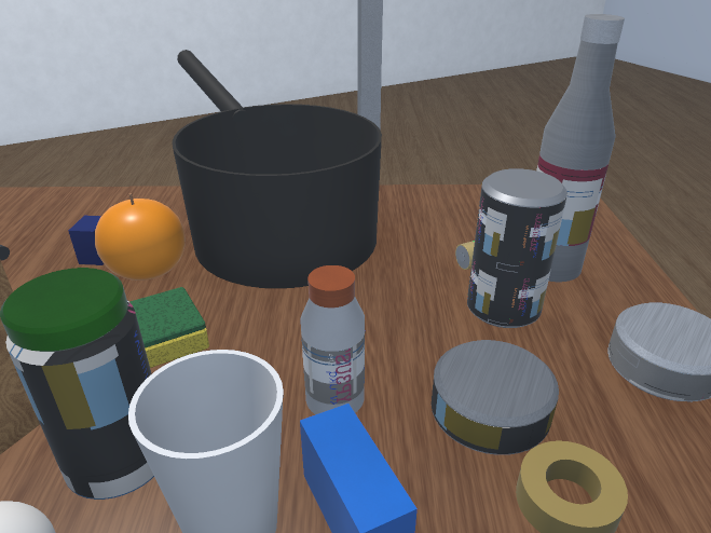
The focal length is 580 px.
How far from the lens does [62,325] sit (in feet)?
0.936

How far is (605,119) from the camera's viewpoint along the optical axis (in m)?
0.481

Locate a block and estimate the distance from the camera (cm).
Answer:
(358, 495), 29.6 cm

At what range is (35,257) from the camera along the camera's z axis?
0.596 m

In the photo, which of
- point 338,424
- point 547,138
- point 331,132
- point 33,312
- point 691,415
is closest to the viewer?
point 33,312

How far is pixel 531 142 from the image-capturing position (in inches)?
106.43

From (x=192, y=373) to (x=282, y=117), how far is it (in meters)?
0.412

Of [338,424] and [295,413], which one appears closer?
[338,424]

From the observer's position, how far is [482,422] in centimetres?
36.3

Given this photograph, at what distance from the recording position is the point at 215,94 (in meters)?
0.667

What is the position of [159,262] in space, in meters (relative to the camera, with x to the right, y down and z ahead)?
(-0.178, -0.003, 0.531)

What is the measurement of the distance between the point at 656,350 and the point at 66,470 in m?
0.401

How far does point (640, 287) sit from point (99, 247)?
0.503m

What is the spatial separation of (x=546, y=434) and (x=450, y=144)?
2420 millimetres

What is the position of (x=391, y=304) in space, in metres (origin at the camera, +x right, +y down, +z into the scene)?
(0.032, 0.035, 0.525)

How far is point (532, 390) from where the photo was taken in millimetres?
382

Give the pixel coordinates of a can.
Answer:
(671, 352)

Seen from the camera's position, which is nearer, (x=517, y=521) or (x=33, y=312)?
(x=33, y=312)

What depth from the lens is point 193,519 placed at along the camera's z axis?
285 millimetres

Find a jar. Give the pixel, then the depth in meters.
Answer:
(81,374), 0.297 meters

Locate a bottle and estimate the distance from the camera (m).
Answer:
[582,140], 0.483 m
